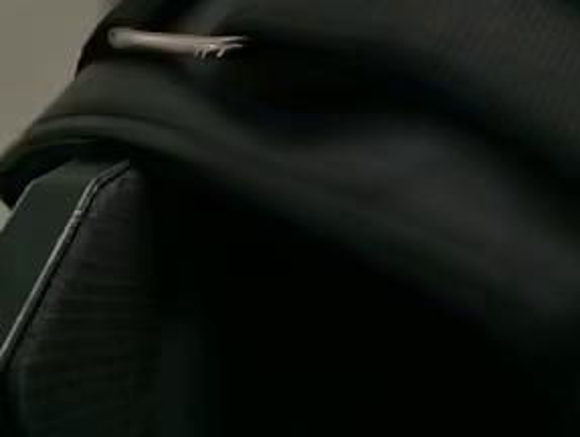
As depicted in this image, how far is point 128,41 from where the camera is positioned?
10.4cm

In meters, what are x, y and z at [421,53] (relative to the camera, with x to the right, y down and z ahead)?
(0.016, -0.020, 0.094)

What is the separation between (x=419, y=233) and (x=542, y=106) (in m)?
0.022

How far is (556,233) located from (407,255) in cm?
1.8

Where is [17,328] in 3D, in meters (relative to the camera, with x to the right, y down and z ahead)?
(-0.021, 0.008, 0.065)

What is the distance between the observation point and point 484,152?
0.310ft

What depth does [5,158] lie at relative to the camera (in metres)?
0.098

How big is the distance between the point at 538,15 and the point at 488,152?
2.1 cm

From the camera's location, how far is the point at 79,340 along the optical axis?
0.239ft

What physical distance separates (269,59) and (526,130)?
0.106 ft

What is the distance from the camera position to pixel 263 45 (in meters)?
0.098

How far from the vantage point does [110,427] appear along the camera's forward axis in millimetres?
80

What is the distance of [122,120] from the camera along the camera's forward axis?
9.3 centimetres

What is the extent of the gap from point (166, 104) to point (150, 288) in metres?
0.022

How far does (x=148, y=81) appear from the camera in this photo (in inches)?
3.82

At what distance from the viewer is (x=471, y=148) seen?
95 mm

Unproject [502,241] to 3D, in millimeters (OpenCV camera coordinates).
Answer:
(24, 3, 91)
